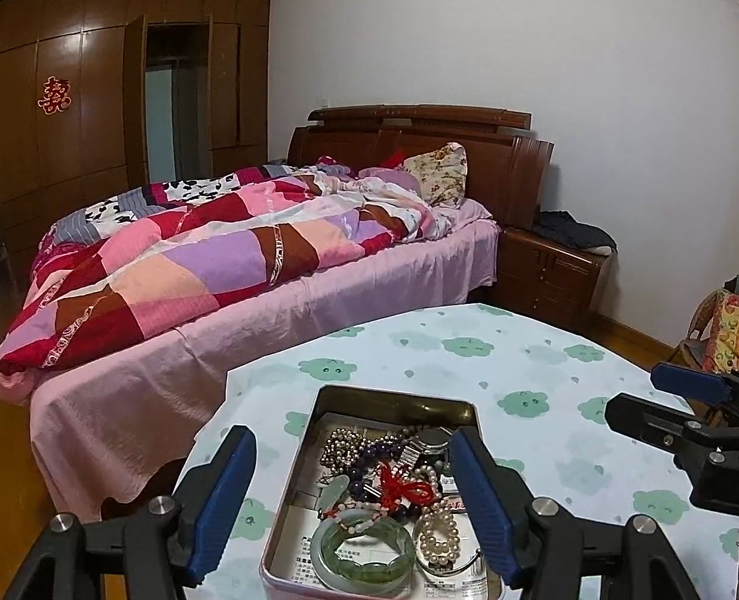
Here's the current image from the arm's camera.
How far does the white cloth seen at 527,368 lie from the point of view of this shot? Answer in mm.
About 437 millimetres
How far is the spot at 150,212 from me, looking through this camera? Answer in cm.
About 147.8 centimetres
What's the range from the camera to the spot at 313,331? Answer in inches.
About 39.1 inches
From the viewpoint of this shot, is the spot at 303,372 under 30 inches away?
Yes
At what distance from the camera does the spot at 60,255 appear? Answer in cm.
About 99.0 centimetres
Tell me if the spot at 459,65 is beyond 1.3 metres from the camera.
Yes
